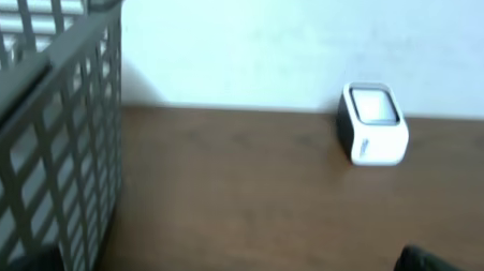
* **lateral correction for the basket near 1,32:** left by 24.3 cm
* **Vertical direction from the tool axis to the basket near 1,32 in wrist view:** up
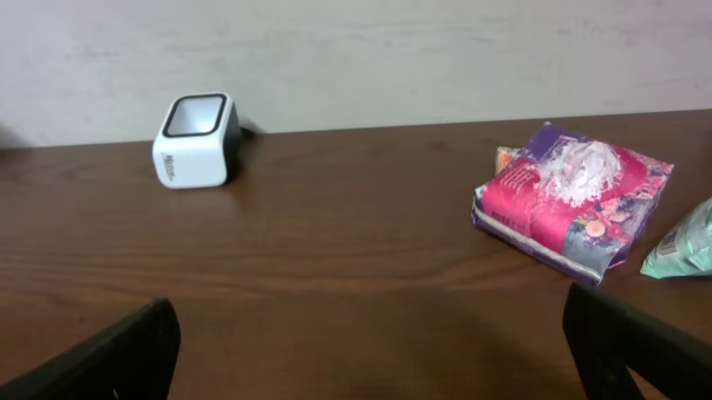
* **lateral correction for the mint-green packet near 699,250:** right by 25.6 cm
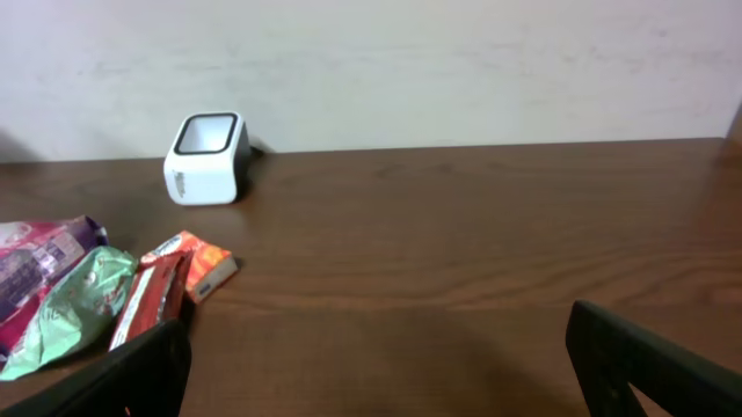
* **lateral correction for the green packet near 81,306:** left by 23.0 cm
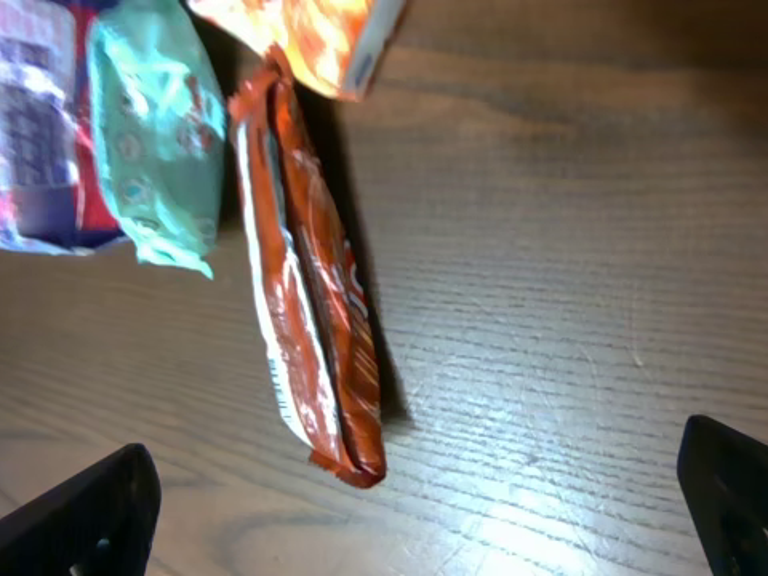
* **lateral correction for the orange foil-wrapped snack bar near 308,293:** left by 3.6 cm
